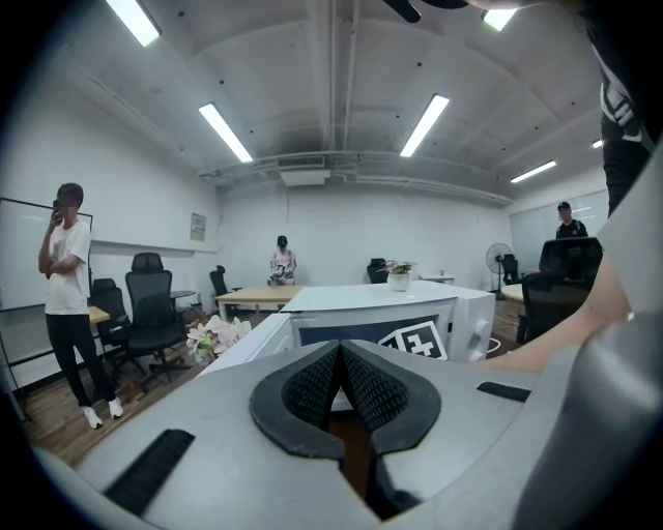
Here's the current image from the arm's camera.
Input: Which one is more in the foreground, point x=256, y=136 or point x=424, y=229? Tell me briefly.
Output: Point x=256, y=136 is nearer.
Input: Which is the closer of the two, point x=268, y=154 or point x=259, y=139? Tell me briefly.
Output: Pretty sure it's point x=259, y=139.
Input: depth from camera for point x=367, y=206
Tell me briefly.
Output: It's 10.9 feet away.
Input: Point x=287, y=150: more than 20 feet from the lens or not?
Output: No
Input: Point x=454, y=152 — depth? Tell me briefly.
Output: 8.9 feet or so.
